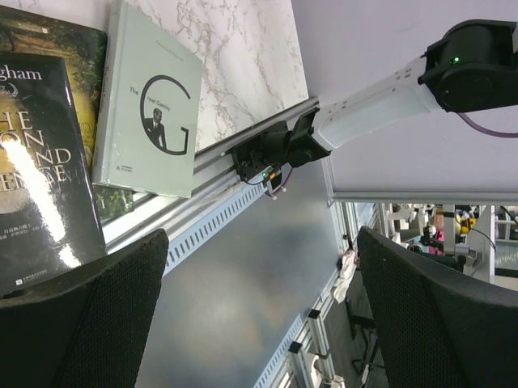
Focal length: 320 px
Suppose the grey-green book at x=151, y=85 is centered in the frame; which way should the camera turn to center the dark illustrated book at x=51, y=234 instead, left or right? left
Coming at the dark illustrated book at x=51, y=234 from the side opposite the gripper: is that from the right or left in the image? left
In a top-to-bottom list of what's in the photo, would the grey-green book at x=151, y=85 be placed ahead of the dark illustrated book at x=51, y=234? yes
